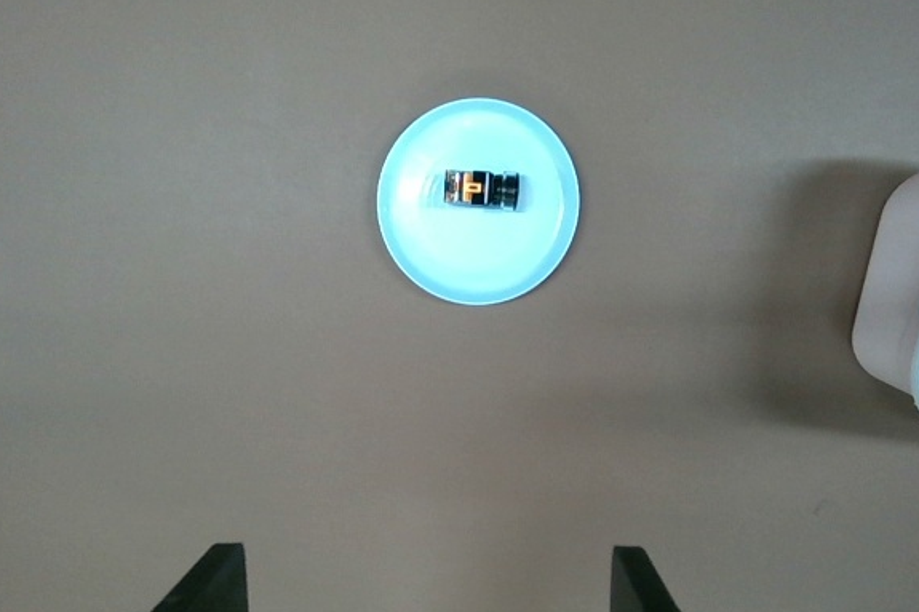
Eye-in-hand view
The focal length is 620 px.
Exercise: find the lateral displacement from the fingertips to the light blue plate seen at <480, 269>. Tell me briefly.
=> That's 21 mm right.
Exercise: find the lateral displacement from the fingertips to the orange switch seen at <483, 190>. Tell me briefly.
=> That's 23 mm right.
How much distance separates the camera from the light blue plate seen at <480, 269>? Answer in a sentence.
=> The light blue plate seen at <480, 269> sits about 592 mm away.
How big a vertical shift, in the gripper's frame, aims the gripper at the light blue plate seen at <480, 269>? Tell me briefly.
=> About 97 mm up.
What's the approach-axis offset to the orange switch seen at <483, 190> from the fingertips? Tell me briefly.
=> Estimated 400 mm.
